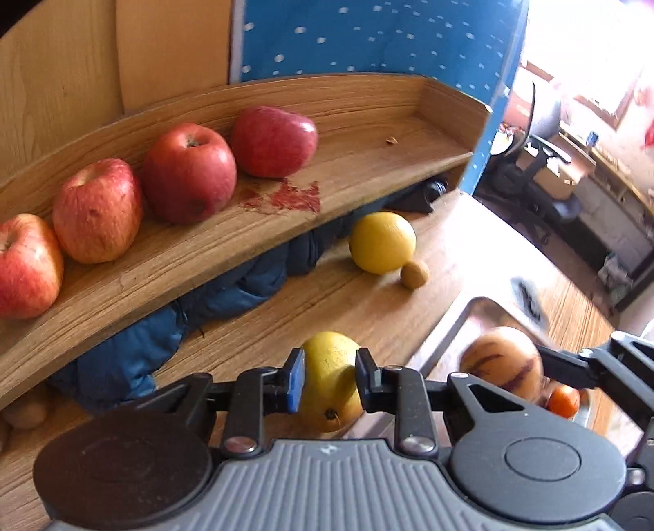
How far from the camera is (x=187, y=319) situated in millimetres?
198

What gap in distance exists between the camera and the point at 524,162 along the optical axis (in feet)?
4.086

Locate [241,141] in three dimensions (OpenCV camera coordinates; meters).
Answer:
(-0.065, -0.104, 0.199)

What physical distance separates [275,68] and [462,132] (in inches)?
10.31

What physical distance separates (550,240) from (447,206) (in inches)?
73.55

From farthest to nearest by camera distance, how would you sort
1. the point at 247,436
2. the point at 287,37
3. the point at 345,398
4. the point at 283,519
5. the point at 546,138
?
the point at 546,138 → the point at 287,37 → the point at 345,398 → the point at 247,436 → the point at 283,519

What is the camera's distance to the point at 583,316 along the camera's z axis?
291mm

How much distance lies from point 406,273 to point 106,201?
0.785 feet

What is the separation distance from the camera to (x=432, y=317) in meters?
0.259

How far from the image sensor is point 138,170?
7.12 inches

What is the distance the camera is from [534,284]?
309 mm

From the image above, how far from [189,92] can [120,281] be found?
15.2 centimetres

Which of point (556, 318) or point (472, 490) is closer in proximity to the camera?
point (472, 490)

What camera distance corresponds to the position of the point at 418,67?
0.324m

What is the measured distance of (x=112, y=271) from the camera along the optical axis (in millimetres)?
158

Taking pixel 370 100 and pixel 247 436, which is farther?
pixel 370 100

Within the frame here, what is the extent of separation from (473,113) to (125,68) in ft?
1.259

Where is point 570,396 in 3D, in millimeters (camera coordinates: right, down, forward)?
(216, 102, 192)

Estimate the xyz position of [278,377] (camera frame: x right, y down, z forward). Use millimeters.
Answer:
(-18, 34, 106)

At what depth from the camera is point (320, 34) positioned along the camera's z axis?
206 millimetres

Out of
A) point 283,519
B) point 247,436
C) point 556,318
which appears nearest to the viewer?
point 283,519

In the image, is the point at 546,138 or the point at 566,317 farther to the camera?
the point at 546,138

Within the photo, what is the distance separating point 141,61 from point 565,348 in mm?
473
